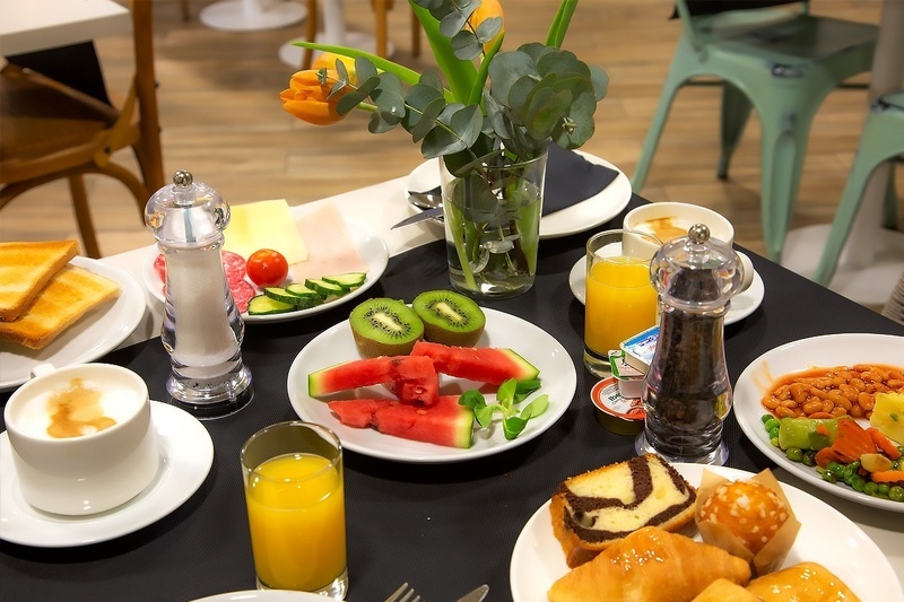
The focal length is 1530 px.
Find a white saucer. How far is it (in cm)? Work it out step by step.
Position in the image: (733, 313)
Endpoints: (568, 279), (761, 302)
Size in pixels = √((761 - 568)² + (302 - 279)²) = 194 px
Actual size ≈ 15.5 cm
Depth = focal length × actual size / size in pixels = 1530 × 15.5 / 194 = 122.2 cm
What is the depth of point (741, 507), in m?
0.926
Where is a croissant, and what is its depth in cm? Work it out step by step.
Position in the image: (649, 572)
Endpoints: (554, 583), (744, 560)
Size in pixels = √((744 - 554)² + (583 - 560)²) = 191 px
Actual size ≈ 11.2 cm
Depth = focal length × actual size / size in pixels = 1530 × 11.2 / 191 = 89.7 cm
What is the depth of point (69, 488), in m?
0.980
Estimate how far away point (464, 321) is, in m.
1.163
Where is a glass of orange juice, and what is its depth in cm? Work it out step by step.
Position in the image: (297, 508)
Endpoints: (286, 422), (306, 590)
Size in pixels = √((306 - 286)² + (590 - 422)²) = 169 px
Actual size ≈ 10.3 cm
Depth = focal length × actual size / size in pixels = 1530 × 10.3 / 169 = 93.2 cm
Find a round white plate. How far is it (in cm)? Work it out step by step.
Position in the image: (428, 452)
Endpoints: (290, 400), (575, 382)
Size in pixels = √((575 - 290)² + (400 - 382)²) = 286 px
Actual size ≈ 20.9 cm
Depth = focal length × actual size / size in pixels = 1530 × 20.9 / 286 = 111.8 cm
